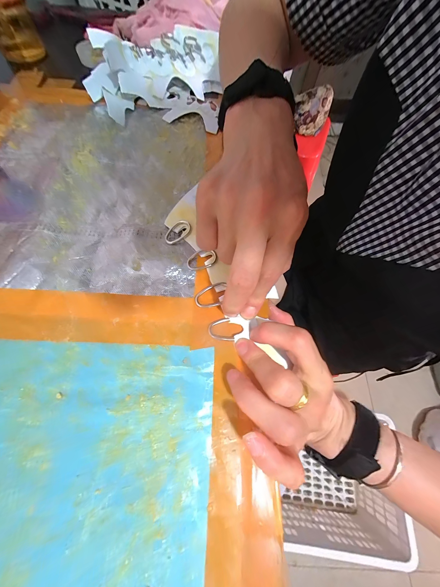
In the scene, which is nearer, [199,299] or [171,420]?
[171,420]

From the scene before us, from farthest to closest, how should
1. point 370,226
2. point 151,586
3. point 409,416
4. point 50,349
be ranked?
point 409,416 → point 370,226 → point 50,349 → point 151,586

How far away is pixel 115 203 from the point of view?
229mm

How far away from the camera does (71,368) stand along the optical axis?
159 mm

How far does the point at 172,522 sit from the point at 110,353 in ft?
0.38

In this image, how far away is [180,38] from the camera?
1.031 ft

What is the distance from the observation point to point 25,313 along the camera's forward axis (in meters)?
0.17

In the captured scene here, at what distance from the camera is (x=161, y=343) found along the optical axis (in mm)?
170

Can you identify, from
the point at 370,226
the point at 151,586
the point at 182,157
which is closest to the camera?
the point at 151,586

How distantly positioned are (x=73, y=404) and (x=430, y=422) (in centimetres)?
110.4

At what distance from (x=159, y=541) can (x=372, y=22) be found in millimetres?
423

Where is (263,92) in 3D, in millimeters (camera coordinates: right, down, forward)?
(33, -152, 158)

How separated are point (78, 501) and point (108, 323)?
0.11 m

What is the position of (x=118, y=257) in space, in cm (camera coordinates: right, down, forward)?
(-9.6, -3.4, 19.8)

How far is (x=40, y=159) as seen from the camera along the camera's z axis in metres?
0.24

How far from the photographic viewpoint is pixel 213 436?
14.4 centimetres

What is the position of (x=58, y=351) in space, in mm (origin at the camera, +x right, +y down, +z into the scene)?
(-126, 45, 162)

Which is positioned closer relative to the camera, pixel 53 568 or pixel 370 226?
pixel 53 568

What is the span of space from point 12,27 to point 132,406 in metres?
0.54

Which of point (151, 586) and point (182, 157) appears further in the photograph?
point (182, 157)

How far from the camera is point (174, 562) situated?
11.9 centimetres

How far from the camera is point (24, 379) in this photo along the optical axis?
6.06 inches

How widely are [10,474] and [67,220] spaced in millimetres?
206
